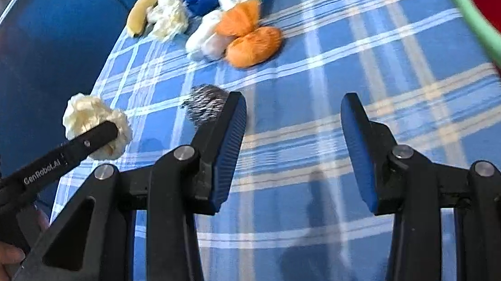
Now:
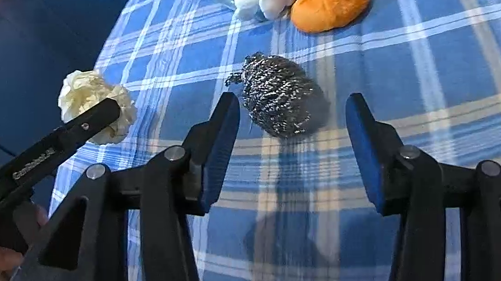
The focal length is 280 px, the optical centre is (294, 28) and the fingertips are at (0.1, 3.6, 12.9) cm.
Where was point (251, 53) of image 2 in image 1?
[197, 86]
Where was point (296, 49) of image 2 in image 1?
[231, 81]
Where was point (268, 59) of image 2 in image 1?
[208, 90]
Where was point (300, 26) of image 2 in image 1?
[233, 64]
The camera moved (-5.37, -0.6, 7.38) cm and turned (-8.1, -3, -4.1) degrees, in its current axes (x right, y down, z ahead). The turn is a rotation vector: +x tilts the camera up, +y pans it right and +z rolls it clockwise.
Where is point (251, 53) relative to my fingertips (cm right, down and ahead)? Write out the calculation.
In image 1: (197, 86)
Lens distortion: too large to triangulate
Depth by eye ~ 23.0 cm
Right of the camera = (x - centre x) * depth / focal length = (251 - 294) * 23.0 / 280 = -3.5 cm
Down from the camera = (y - centre y) * depth / focal length = (53 - 28) * 23.0 / 280 = 2.1 cm
Offset = (right, down, depth) - fingertips = (-3.5, 2.1, 23.0) - (0.1, 3.6, 12.9) = (-3.6, -1.5, 10.1) cm
Between the fingers? no
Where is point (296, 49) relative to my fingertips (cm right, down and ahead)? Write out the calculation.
In image 1: (231, 81)
Lens distortion: small
With the camera's turn undone = (231, 81) rotated by (8.1, 3, 4.1) degrees = (245, 37)
Shift in x = 245 - 296 = -51 px
Pixels from centre = 245 - 294 = -49 px
Depth = (focal length * move right - pixels from centre * move ahead) / shift = (280 * (-5.37) - (-49) * 7.38) / (-51) = (-1503.6 - (-361.62)) / (-51) = -1141.98 / (-51) = 22.4 cm
Right of the camera = (x - centre x) * depth / focal length = (296 - 294) * 22.4 / 280 = 0.2 cm
Down from the camera = (y - centre y) * depth / focal length = (49 - 28) * 22.4 / 280 = 1.7 cm
Offset = (right, down, depth) - fingertips = (0.2, 1.7, 22.4) - (0.1, 3.6, 12.9) = (0.1, -1.9, 9.5) cm
Between the fingers? no
